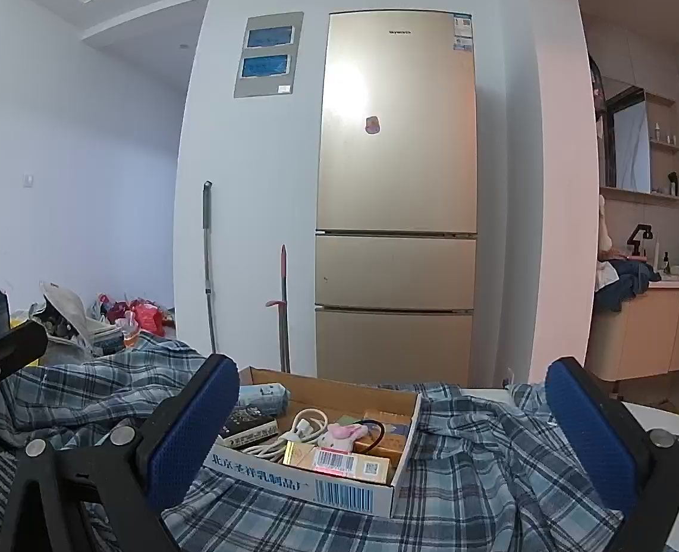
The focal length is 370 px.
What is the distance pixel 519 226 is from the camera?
1381mm

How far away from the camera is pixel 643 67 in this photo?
1.257 m

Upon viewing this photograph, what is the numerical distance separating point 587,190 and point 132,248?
3432 millimetres

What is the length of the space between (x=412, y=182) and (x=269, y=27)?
1325 mm

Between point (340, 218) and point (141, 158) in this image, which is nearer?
point (340, 218)

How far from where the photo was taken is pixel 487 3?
1.435 meters

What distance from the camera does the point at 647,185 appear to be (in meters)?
1.352

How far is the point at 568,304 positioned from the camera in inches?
44.73

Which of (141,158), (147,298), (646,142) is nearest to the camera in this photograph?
(646,142)

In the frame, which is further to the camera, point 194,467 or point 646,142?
point 646,142

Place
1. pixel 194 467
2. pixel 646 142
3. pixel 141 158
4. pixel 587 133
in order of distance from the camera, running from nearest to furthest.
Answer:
pixel 194 467 → pixel 587 133 → pixel 646 142 → pixel 141 158

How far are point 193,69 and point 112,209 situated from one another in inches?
63.94

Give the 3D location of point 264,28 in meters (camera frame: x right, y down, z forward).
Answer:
(-0.458, -1.321, 1.633)

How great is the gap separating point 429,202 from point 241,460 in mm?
984

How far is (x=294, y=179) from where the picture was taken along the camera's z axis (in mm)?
1699

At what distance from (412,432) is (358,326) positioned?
0.859 meters

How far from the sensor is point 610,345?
1.123 m

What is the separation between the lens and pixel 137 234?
3046mm

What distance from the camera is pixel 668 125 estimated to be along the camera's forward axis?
1271mm

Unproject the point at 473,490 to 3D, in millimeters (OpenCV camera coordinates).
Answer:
(116, 201, 280)

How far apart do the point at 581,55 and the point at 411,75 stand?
2.379ft

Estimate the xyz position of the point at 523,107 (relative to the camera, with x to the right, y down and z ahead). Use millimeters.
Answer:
(755, -702, 1270)
